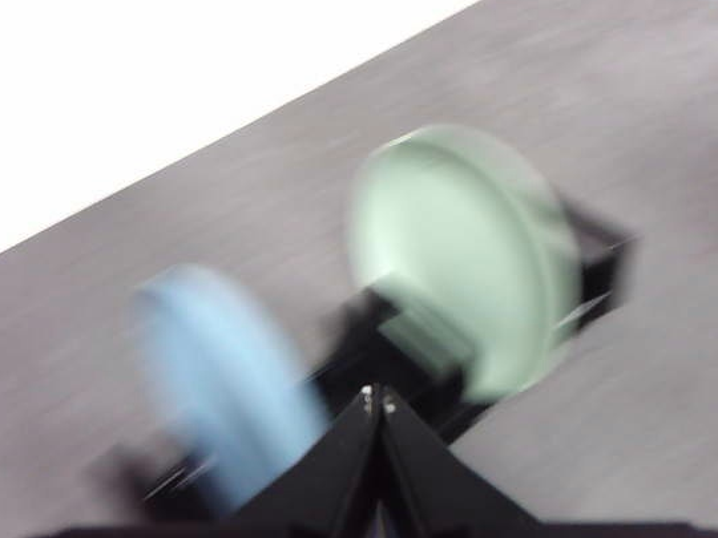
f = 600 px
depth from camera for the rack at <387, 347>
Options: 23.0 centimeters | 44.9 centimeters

44.9 centimeters

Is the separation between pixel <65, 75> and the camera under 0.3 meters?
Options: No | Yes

No

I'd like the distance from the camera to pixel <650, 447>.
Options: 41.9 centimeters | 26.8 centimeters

41.9 centimeters

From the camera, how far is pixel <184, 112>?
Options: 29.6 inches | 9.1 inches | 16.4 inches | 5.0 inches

29.6 inches

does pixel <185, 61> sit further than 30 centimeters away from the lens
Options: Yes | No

Yes

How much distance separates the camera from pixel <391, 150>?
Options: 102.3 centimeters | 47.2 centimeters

47.2 centimeters

